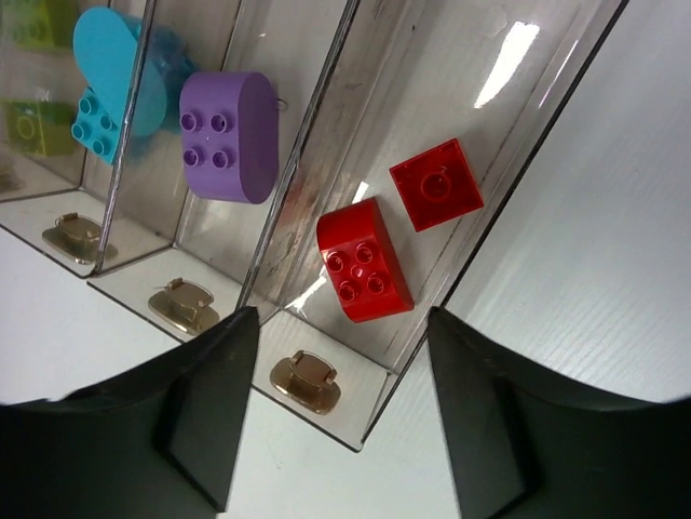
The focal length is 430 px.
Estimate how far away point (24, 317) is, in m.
0.341
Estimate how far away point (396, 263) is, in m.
0.220
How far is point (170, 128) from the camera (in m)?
0.219
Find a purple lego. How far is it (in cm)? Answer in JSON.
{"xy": [229, 108], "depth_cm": 18.8}
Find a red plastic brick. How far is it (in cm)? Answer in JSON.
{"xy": [358, 254], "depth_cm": 20.6}
